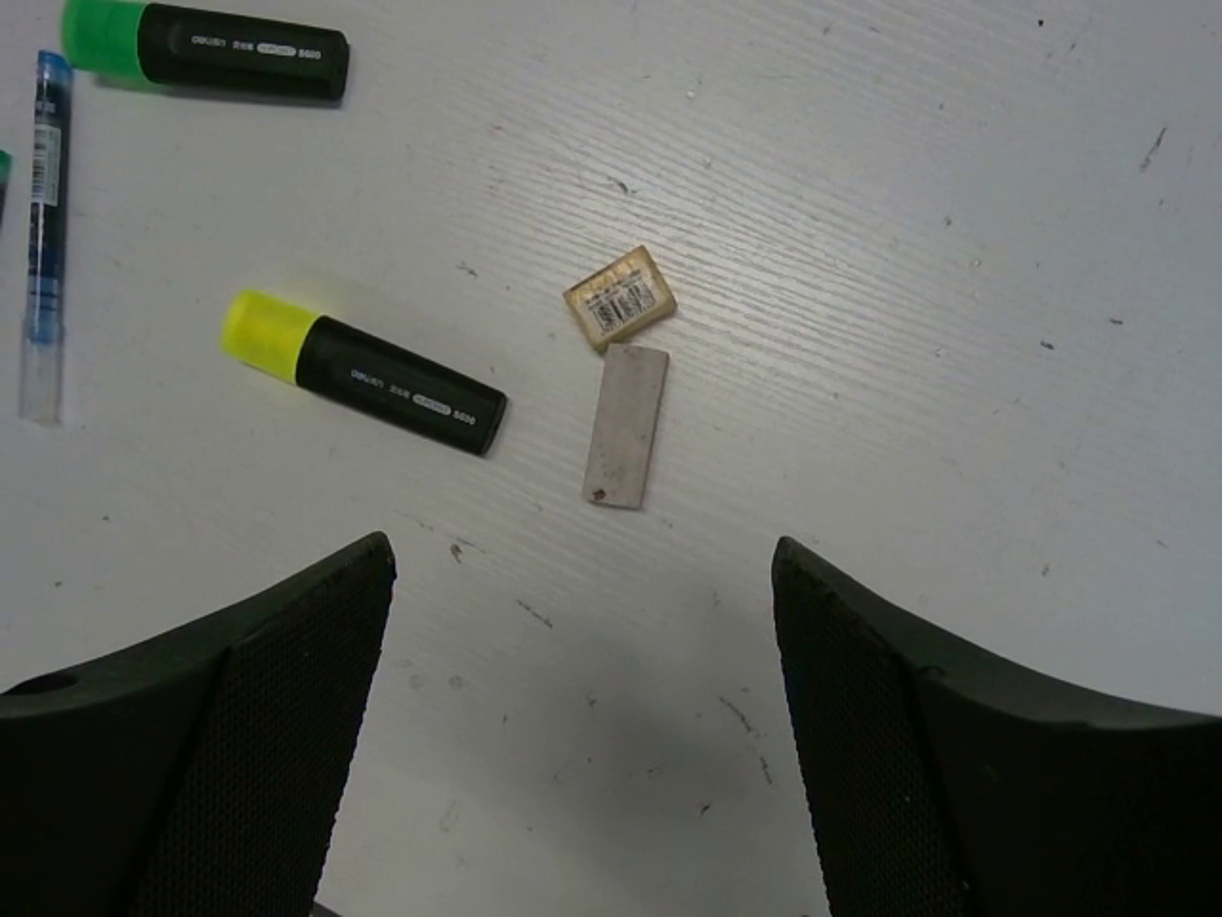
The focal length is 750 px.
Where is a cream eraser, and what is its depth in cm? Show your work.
Location: (625, 297)
Opposite edges: (581, 324), (662, 276)
Apparent size = √((662 − 581)² + (324 − 276)²) = 94 px
Real size ≈ 3.1 cm
Distance from the camera = focal length × real size ÷ apparent size = 750 × 3.1 ÷ 94 = 24.7 cm
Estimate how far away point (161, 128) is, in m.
0.285
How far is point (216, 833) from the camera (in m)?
0.084
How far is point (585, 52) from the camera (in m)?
0.261
